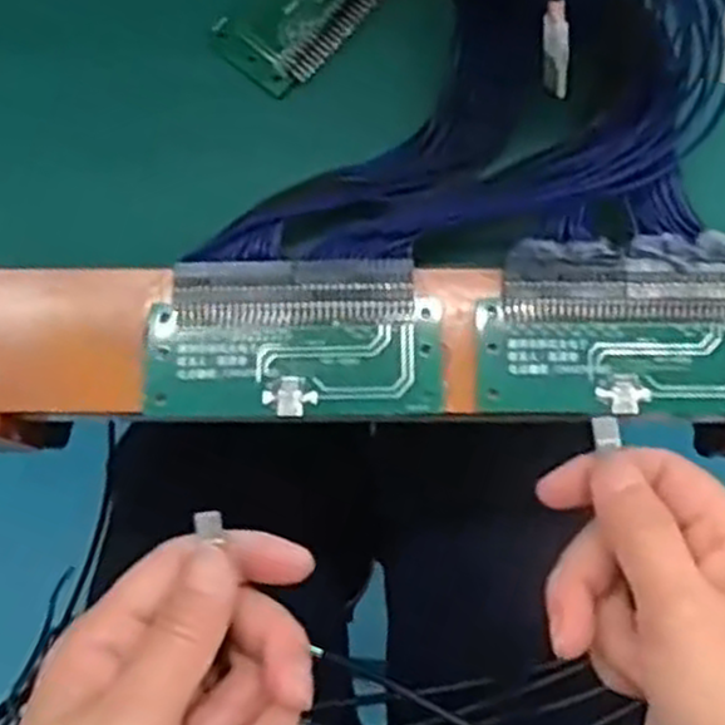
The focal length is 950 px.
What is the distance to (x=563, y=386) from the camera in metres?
0.316

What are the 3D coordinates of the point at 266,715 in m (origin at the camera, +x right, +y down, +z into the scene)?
(-0.029, 0.108, 0.299)

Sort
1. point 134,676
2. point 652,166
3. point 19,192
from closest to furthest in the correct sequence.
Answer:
point 134,676 < point 652,166 < point 19,192

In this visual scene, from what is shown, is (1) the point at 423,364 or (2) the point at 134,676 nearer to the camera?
(2) the point at 134,676

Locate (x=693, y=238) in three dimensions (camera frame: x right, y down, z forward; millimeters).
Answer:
(111, -42, 315)

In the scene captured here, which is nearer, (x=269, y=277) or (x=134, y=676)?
(x=134, y=676)

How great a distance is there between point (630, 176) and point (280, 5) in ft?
0.477

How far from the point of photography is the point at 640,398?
0.314 metres

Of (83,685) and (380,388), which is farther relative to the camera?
(380,388)

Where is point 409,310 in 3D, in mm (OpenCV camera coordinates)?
(16, -18, 320)

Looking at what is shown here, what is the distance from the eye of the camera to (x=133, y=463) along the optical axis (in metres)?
0.509

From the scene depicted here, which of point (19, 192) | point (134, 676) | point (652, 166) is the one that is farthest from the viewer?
point (19, 192)

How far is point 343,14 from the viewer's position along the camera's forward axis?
34.7 centimetres

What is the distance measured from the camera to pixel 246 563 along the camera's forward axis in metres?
0.301

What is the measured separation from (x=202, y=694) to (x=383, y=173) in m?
0.180

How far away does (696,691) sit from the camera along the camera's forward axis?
0.270 metres

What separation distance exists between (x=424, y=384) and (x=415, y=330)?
18 mm

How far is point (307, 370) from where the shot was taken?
0.319m

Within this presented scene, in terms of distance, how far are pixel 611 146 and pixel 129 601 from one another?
0.212 m

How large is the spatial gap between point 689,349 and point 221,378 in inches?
6.15

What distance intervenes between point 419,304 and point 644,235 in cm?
7.9

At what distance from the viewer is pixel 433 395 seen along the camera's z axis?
318 mm

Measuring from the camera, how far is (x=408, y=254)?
322mm
